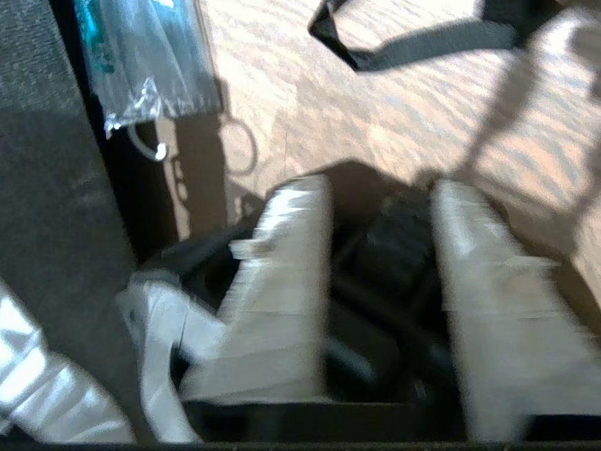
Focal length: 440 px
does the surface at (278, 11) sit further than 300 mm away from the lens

Yep

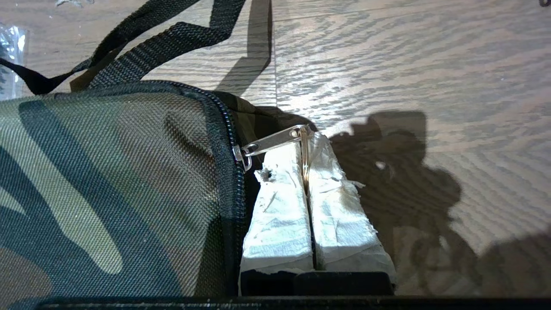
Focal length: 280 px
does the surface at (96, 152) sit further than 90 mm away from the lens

Yep

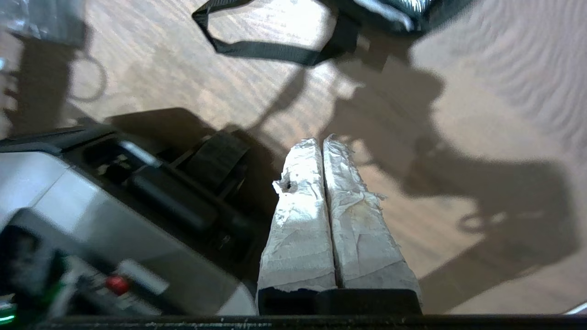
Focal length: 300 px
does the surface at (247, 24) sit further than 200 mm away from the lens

Yep

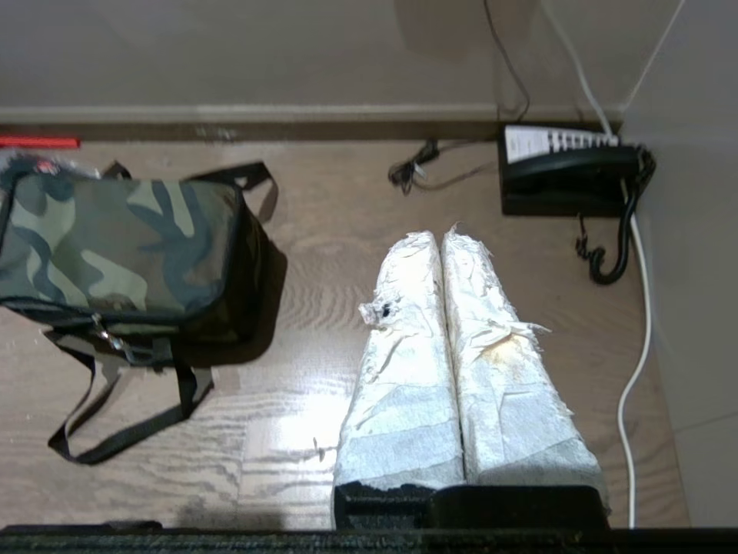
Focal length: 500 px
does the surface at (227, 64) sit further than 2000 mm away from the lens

Nope

